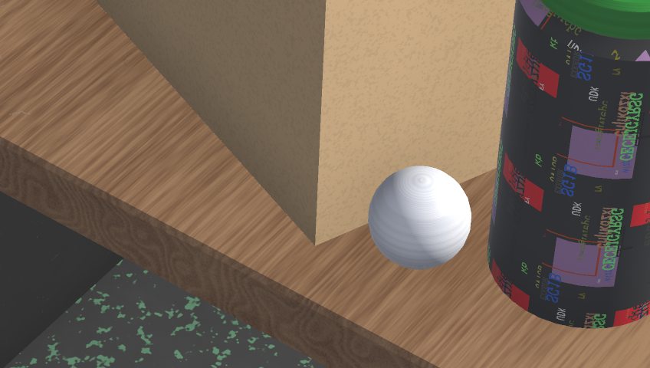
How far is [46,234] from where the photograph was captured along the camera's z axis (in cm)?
185.1

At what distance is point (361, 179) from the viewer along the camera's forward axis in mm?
882

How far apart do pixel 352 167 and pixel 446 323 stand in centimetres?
6.7

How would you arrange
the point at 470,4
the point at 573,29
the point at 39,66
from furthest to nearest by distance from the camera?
the point at 39,66 → the point at 470,4 → the point at 573,29

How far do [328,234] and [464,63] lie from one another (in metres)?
0.082

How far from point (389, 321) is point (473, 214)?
0.066m

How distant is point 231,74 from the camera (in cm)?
90.0

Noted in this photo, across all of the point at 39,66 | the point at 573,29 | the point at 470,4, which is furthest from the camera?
the point at 39,66

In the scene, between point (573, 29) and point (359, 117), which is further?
point (359, 117)

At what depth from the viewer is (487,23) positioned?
867 mm

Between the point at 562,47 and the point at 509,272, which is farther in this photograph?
the point at 509,272

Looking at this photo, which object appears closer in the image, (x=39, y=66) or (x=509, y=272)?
(x=509, y=272)

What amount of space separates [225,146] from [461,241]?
0.369 feet

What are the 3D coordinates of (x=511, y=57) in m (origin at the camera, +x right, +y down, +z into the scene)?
(0.063, -0.043, 0.812)

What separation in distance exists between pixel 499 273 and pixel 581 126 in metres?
0.092

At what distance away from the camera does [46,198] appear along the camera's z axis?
0.930 meters

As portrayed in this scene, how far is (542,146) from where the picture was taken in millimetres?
809

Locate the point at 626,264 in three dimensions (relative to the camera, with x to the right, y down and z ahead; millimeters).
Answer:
(105, 28, 836)

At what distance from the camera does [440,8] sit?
2.780 feet

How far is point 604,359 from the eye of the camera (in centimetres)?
85.4

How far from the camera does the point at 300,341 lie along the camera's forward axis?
0.885m

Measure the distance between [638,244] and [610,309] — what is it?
0.031 m

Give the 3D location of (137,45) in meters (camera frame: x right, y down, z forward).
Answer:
(-0.076, -0.056, 0.969)
